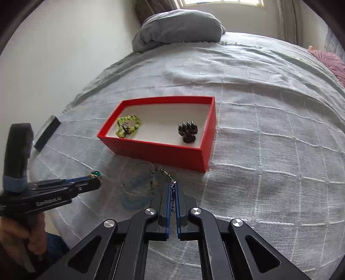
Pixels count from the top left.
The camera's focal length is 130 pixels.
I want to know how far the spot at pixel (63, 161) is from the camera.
About 29.3 cm

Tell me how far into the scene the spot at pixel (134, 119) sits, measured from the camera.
About 21.6 cm

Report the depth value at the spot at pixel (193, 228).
About 6.9 cm

